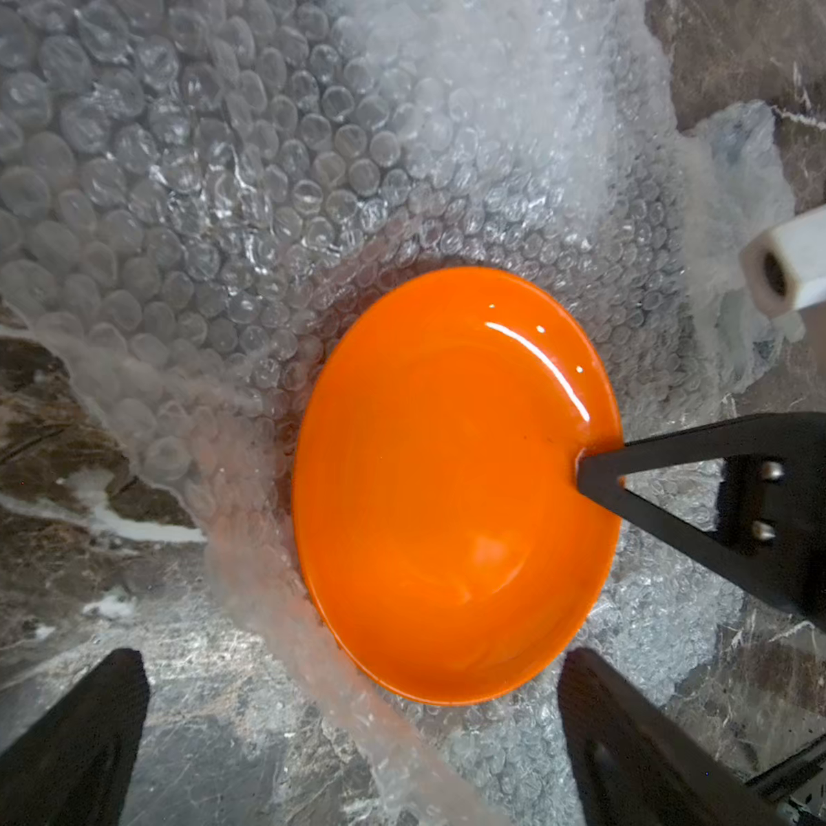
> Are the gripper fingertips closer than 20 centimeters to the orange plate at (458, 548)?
yes
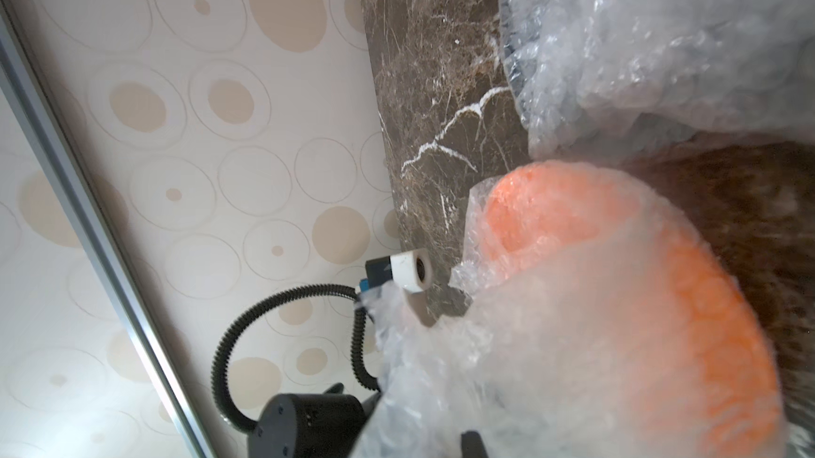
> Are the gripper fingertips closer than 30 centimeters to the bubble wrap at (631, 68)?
yes
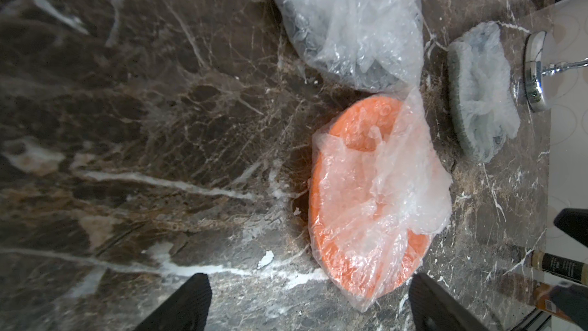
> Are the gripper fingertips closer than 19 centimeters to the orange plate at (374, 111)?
yes
